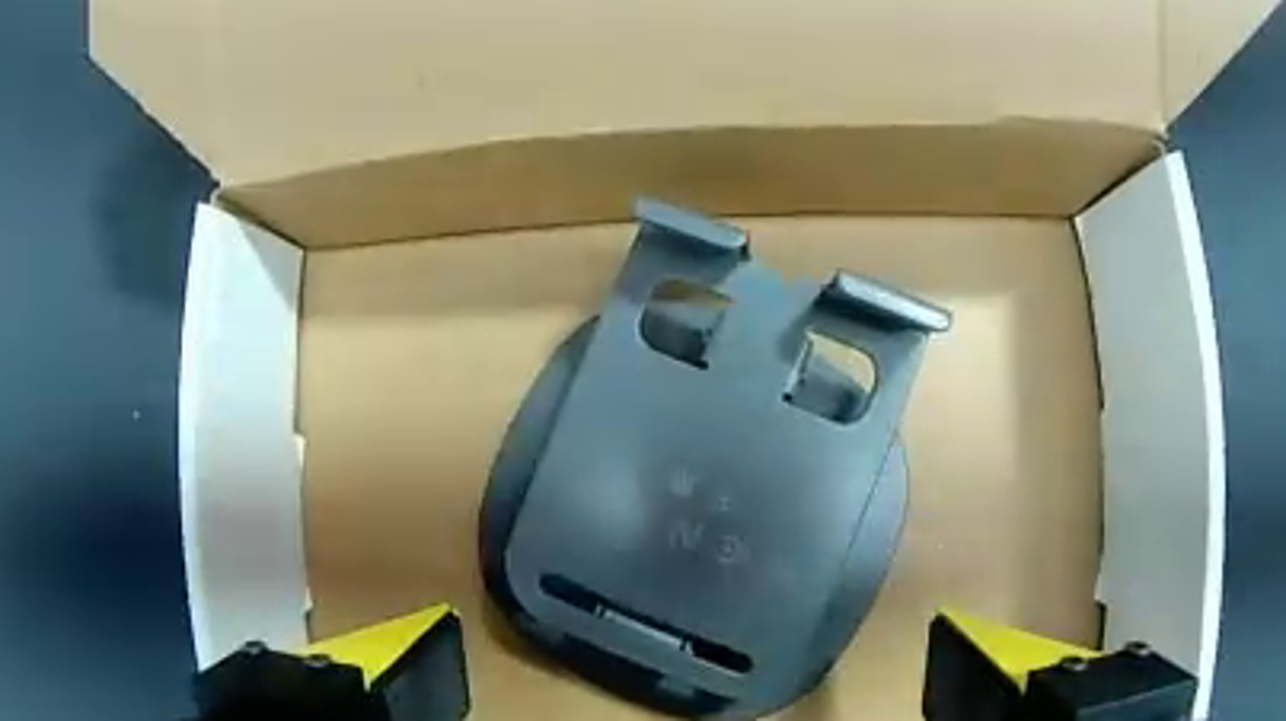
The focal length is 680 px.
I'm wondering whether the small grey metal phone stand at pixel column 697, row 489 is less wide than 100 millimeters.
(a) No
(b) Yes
(b) Yes
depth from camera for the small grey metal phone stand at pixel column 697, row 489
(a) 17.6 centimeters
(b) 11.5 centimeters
(b) 11.5 centimeters
